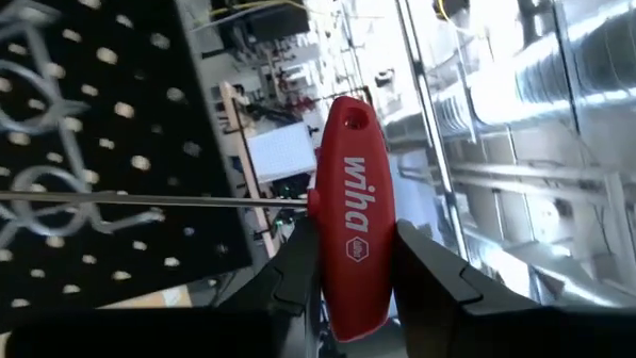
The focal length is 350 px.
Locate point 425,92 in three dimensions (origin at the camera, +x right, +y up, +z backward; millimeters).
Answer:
(1092, 878, -3468)

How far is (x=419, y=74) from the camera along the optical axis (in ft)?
11.18

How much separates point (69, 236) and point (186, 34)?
0.352 feet

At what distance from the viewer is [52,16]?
0.506ft

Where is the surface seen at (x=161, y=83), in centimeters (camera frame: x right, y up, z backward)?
(-7.1, 4.3, -15.8)

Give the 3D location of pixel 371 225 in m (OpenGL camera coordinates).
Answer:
(0.015, -0.013, -0.095)

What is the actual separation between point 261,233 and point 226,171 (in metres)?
2.08

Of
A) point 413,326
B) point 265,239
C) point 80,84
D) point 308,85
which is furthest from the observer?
point 308,85

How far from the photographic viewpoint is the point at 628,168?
1.84 m

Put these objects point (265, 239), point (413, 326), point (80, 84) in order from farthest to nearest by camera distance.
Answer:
point (265, 239) → point (80, 84) → point (413, 326)

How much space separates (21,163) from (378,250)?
16.6 centimetres

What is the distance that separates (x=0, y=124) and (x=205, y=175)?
93 millimetres

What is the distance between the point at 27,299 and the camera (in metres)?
0.16

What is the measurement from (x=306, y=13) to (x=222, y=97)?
79.2 cm

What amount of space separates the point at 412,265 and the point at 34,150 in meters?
0.17

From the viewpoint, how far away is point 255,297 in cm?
6.1

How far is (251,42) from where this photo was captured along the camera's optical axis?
234.1 cm

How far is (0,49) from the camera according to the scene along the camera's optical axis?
15.4 centimetres

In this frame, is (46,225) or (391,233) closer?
(391,233)

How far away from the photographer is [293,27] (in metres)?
2.31

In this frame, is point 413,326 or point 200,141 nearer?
point 413,326

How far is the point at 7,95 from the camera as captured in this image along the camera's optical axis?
15.6cm

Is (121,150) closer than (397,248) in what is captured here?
No
